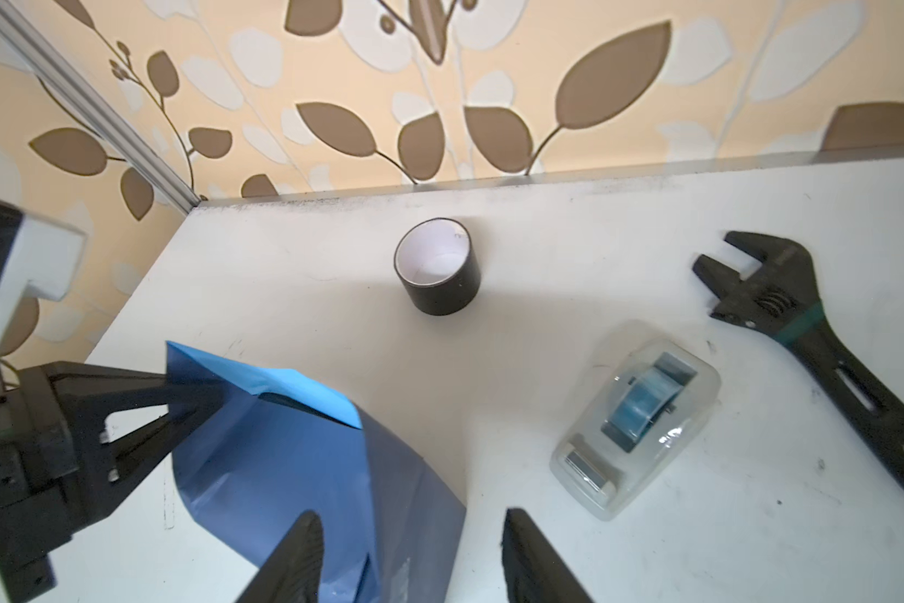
Input: Estimate the camera's range to the tape holder @ (637, 421). Reply in plain English.
Output: It's 23.4 cm away.
Input: Is the wrench @ (812, 336) beyond where the jaws end up after a 9 cm advance along their pointing direction? Yes or no?
Output: Yes.
Input: In the left-right direction, how far is the wrench @ (812, 336) from the fingers? Reply in plain English.
Output: Estimate: 28.5 cm to the right.
Input: Tell the distance of the fingers tips to the paper @ (301, 483). Reply in plain English.
Output: That's about 12.2 cm.
Input: Find the left/right offset of the tape holder @ (637, 421) relative to the tips of the gripper. Reply in plain English.
Output: 14.5 cm to the right, approximately.
